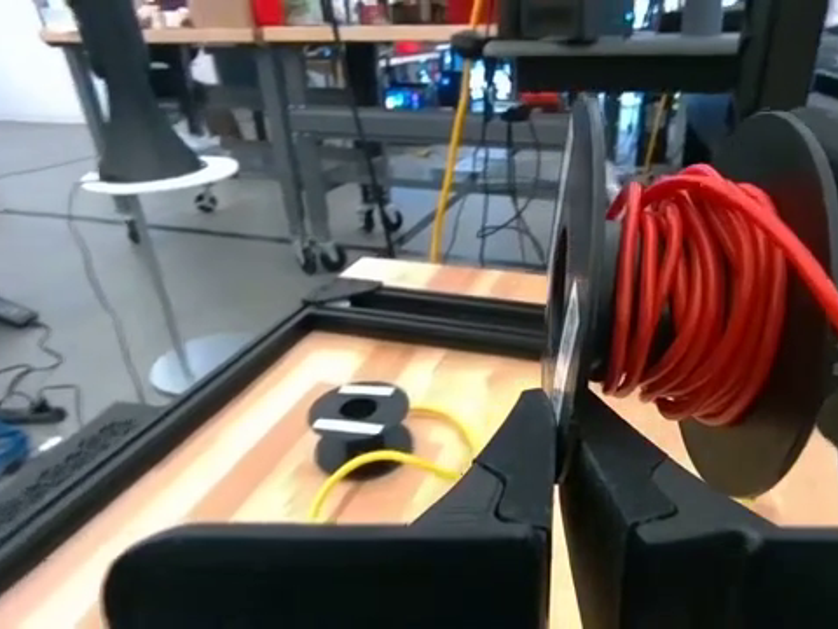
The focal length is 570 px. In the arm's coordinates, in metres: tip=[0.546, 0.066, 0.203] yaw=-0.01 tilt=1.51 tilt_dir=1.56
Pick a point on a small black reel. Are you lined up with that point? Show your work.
Small black reel: pixel (357, 416)
Where the gripper would land, going straight down: below the image
Gap right in the image: about -0.104 m
Gap up in the image: about 0.229 m
Image right, in the arm's axes = (cos(yaw), sin(yaw)) = (cos(-0.01), sin(-0.01)) = (1.000, -0.010)
Image up, in the arm's axes = (-sin(yaw), cos(yaw)) = (0.010, 1.000)
Move = gap right * image right + gap up * image up = -0.104 * (1.000, -0.010) + 0.229 * (0.010, 1.000) = (-0.102, 0.230) m
New position = tip + move = (0.546, 0.066) + (-0.102, 0.230) = (0.444, 0.296) m
Distance to move = sqrt((-0.102)^2 + 0.230^2) = 0.252 m
Lined up (within 0.02 m)? 0.252 >= 0.02, so no
